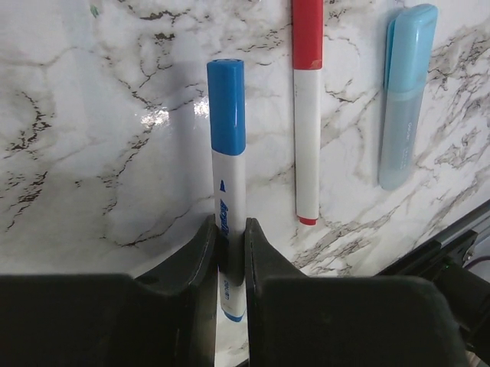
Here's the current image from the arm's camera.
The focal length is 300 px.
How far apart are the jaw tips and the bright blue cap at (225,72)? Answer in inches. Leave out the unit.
3.1

